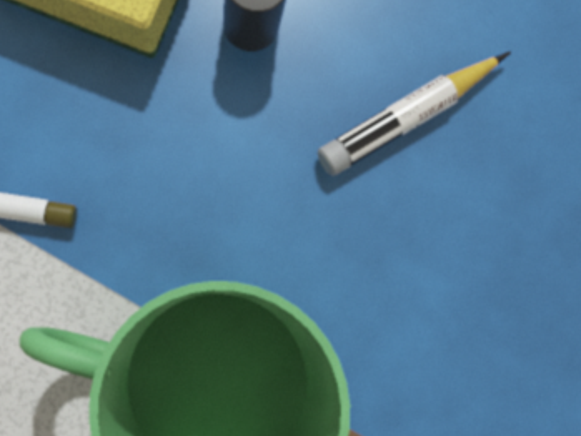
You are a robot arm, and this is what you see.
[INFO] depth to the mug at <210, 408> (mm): 289
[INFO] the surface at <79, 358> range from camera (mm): 220
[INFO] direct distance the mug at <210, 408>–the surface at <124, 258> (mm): 80
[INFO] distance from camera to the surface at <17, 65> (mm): 303
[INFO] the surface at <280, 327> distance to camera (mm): 298
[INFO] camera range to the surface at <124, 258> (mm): 298
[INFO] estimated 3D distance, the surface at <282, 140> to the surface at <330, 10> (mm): 67
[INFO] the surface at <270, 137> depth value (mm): 313
